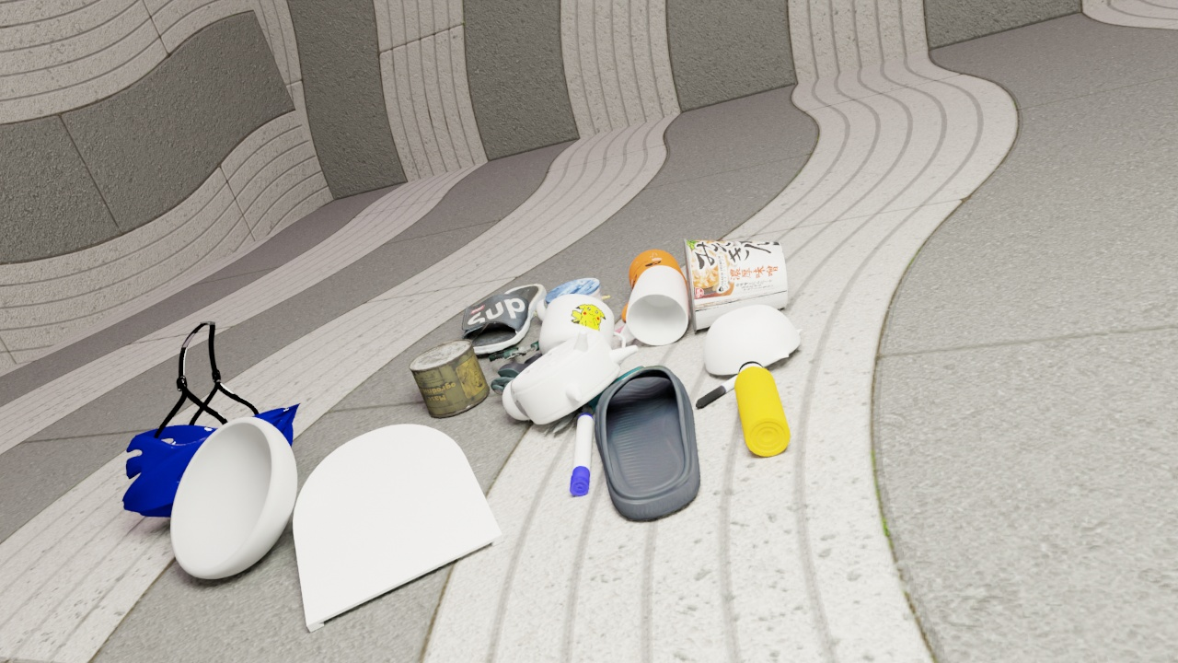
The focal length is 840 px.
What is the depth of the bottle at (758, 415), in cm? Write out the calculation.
Edge pixels: (746, 364), (773, 456)
True size parallel to the image plane: about 9.7 cm
Apparent size = sqrt((773 - 746)^2 + (456 - 364)^2) = 96 px
Distance = focal length * true size / apparent size = 840 * 9.7 / 96 = 84.9 cm
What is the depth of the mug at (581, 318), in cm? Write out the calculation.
Edge pixels: (538, 339), (619, 339)
True size parallel to the image plane: about 10.6 cm
Apparent size = 619 - 538 = 81 px
Distance = focal length * true size / apparent size = 840 * 10.6 / 81 = 109.9 cm
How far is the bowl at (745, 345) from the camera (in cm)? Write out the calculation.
Edge pixels: (703, 356), (799, 331)
True size parallel to the image plane: about 11.7 cm
Apparent size = sqrt((799 - 703)^2 + (356 - 331)^2) = 99 px
Distance = focal length * true size / apparent size = 840 * 11.7 / 99 = 99.3 cm
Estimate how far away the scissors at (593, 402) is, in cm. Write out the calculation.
Edge pixels: (550, 433), (644, 366)
True size parallel to the image plane: about 13.9 cm
Apparent size = sqrt((644 - 550)^2 + (433 - 366)^2) = 115 px
Distance = focal length * true size / apparent size = 840 * 13.9 / 115 = 101.5 cm
